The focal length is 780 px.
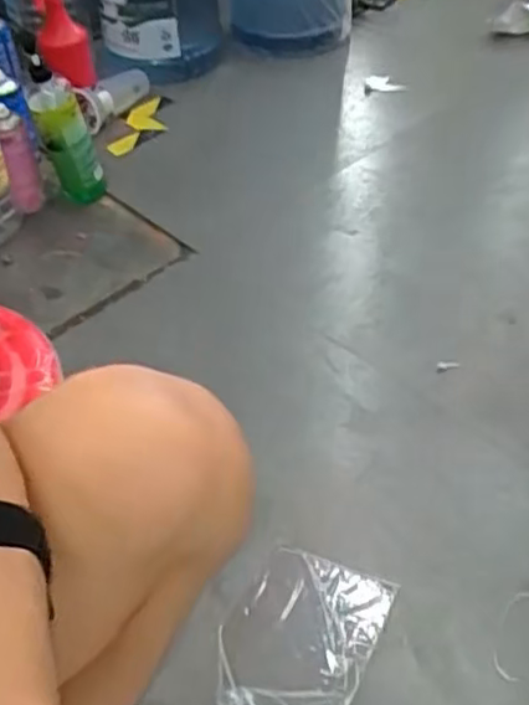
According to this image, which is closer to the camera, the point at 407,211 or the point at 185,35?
the point at 407,211

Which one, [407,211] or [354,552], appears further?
[407,211]

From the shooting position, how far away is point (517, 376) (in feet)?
3.28

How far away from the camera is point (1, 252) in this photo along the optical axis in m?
1.23

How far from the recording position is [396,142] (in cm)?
144.5

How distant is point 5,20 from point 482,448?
4.005 feet

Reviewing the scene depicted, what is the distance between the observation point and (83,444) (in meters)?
0.33

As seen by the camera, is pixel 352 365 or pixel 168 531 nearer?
pixel 168 531

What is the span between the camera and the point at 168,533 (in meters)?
0.33

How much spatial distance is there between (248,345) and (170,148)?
0.58 m

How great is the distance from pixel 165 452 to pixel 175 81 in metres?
1.44

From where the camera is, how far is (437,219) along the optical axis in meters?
1.34

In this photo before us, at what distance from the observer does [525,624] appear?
77.7 cm

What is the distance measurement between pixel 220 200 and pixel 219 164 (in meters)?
0.14

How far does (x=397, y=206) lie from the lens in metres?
1.35

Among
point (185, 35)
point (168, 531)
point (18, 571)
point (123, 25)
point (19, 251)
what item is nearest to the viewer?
point (18, 571)

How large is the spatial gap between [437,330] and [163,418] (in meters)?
0.80

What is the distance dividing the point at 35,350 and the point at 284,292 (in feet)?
1.41

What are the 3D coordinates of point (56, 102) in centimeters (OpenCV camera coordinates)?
(-32.4, -38.9, 120.9)

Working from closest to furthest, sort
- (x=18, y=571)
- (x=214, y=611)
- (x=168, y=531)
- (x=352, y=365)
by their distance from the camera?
(x=18, y=571) < (x=168, y=531) < (x=214, y=611) < (x=352, y=365)

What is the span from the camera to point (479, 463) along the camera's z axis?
0.92 m

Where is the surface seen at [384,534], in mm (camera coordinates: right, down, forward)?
(132, 200, 855)

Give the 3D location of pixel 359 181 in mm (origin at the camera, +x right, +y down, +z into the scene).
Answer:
(168, -302, 1375)
